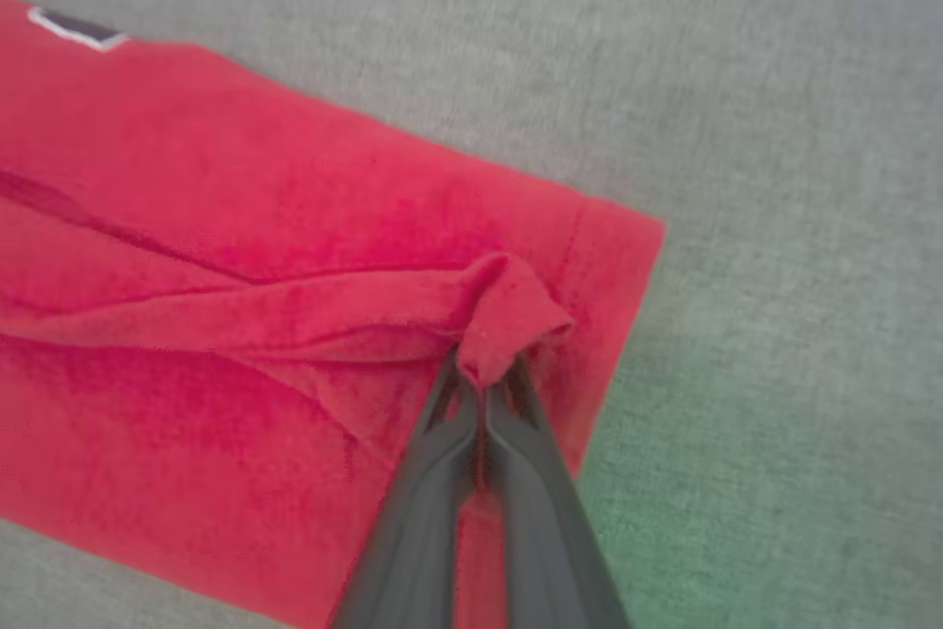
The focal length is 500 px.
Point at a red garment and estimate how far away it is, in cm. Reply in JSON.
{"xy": [171, 268], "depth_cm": 12.2}
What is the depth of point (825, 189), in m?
0.127
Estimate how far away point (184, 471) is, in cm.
12.0
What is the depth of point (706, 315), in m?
0.122
